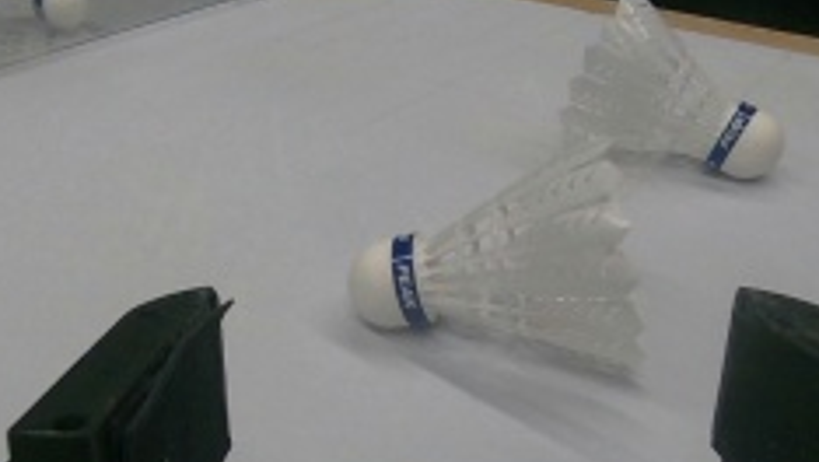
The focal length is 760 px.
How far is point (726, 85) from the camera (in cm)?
36.5
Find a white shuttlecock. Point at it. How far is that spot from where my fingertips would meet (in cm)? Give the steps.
Where the fingertips would meet: at (471, 362), depth: about 11.2 cm
White shuttlecock: at (645, 103), depth: about 28.2 cm
Forward = object depth - fingertip depth = 28.2 - 11.2 = 17.0 cm
Right of the fingertips: about 7.8 cm
Down from the fingertips: about -8.6 cm
Straight-line distance = sqrt(forward^2 + right^2 + down^2) = sqrt(17.0^2 + 7.8^2 + (-8.6)^2) = 20.6 cm
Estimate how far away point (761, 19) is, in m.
1.56
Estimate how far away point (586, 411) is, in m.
0.19
